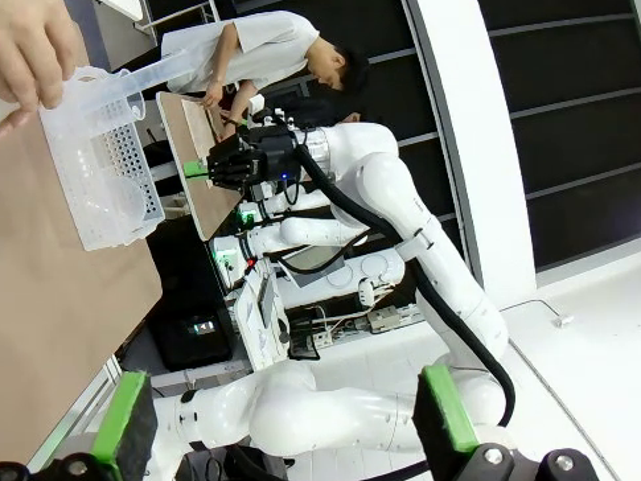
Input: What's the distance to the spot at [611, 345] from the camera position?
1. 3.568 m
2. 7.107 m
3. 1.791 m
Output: 1.
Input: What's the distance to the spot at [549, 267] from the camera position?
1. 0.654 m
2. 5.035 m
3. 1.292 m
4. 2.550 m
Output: 2.
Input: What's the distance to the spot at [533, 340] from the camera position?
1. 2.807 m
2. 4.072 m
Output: 2.
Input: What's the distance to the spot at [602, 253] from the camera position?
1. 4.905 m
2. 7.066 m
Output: 1.
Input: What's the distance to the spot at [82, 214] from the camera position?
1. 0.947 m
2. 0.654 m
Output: 2.
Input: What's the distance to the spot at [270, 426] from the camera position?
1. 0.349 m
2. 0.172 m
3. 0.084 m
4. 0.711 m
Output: 4.
